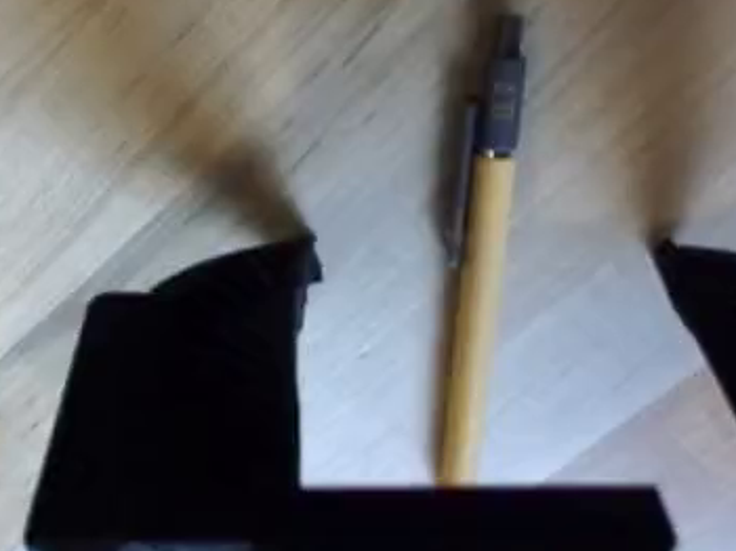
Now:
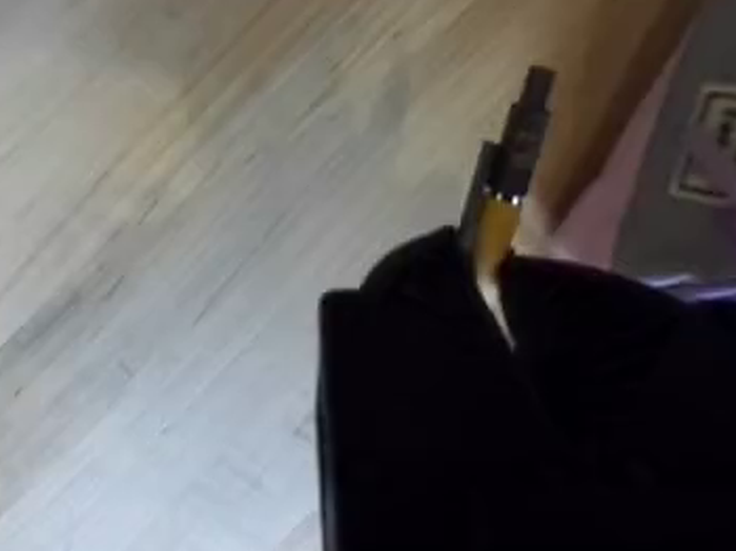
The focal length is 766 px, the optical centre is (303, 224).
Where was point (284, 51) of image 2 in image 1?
out of view
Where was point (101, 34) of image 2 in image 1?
out of view
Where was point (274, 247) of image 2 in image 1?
[546, 105]
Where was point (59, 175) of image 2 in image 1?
out of view
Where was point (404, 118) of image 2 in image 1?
out of view
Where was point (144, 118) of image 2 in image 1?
out of view
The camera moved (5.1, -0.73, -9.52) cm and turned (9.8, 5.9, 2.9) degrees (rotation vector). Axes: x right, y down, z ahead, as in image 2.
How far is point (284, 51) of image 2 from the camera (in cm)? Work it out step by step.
In image 1: out of view, so can't triangulate
Estimated depth ≈ 28.1 cm
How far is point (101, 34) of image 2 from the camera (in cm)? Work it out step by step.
In image 1: out of view, so can't triangulate
Estimated depth ≈ 27.0 cm
